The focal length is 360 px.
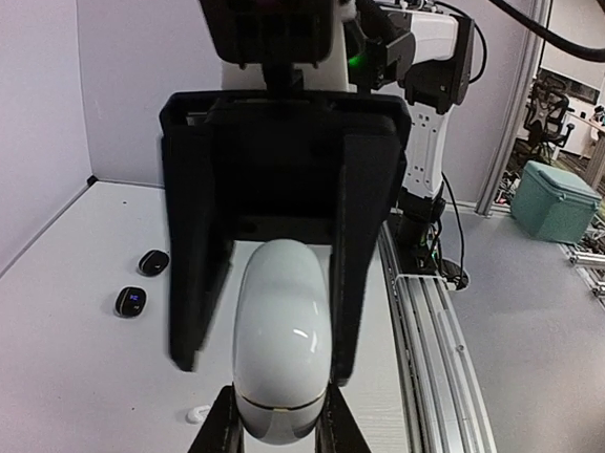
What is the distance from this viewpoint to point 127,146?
805 mm

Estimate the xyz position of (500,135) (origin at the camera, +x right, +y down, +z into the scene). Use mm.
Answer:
(501, -224, 787)

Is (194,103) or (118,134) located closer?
(194,103)

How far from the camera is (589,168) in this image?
3.275 metres

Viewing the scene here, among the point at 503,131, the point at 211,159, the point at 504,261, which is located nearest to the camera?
the point at 211,159

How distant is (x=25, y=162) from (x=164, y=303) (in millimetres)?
424

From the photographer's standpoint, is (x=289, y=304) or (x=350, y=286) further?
(x=350, y=286)

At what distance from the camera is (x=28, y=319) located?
0.442 meters

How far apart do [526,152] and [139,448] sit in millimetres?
4825

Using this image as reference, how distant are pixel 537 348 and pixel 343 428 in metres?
0.619

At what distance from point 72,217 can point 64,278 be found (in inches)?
8.18

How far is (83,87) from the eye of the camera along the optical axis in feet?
2.350

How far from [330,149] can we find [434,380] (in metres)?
0.446

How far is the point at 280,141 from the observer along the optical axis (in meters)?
0.131

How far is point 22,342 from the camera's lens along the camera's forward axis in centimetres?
40.5

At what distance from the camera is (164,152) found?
122 millimetres

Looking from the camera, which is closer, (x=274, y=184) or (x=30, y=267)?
(x=274, y=184)

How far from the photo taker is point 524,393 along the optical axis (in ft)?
1.429

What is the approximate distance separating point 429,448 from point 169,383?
0.344 meters

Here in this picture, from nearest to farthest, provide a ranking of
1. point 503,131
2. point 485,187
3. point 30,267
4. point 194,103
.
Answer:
point 194,103 → point 30,267 → point 503,131 → point 485,187

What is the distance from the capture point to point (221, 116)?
0.440ft

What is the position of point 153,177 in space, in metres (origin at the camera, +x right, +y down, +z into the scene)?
(-0.380, -0.124, 0.855)

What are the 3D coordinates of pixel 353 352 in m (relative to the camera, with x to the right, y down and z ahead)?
(0.015, 0.037, 0.099)
